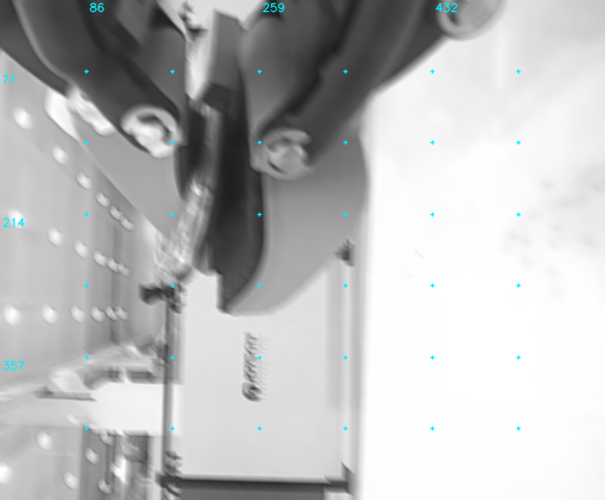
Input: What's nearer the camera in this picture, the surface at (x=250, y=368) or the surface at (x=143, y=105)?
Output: The surface at (x=143, y=105).
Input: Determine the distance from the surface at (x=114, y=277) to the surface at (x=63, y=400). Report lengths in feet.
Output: 8.1 ft.
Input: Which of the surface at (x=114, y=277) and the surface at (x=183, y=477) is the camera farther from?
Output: The surface at (x=114, y=277).
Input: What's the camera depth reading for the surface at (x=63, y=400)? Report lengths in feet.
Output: 23.6 ft.
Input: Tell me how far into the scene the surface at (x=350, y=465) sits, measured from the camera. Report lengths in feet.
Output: 10.1 ft.
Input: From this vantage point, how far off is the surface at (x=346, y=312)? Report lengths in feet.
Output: 10.7 ft.
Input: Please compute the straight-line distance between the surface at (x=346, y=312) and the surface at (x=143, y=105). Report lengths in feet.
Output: 10.5 ft.
